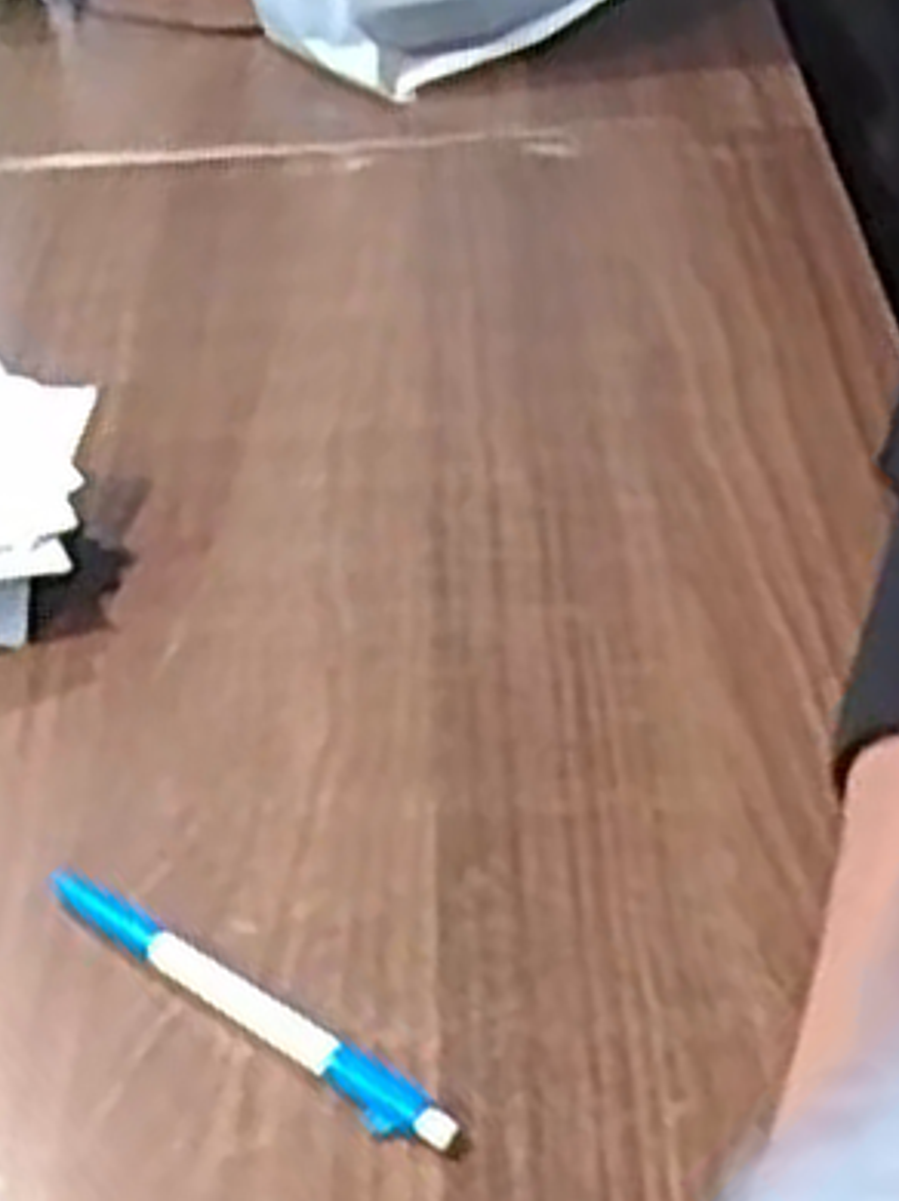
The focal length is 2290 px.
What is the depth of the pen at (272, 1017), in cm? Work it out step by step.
Edges: (50, 880), (460, 1154)
Real size parallel to the image plane ~ 12.8 cm
Size in pixels = sqrt((460 - 50)**2 + (1154 - 880)**2) = 493 px
Distance from the camera = focal length * real size / size in pixels = 2290 * 12.8 / 493 = 59.5 cm
